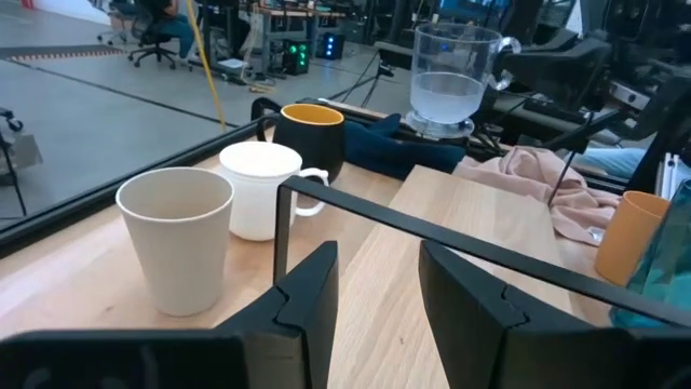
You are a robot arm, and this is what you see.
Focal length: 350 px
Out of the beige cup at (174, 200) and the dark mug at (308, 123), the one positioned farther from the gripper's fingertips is the dark mug.
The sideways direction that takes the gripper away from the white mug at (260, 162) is right.
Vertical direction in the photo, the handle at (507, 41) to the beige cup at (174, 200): down.
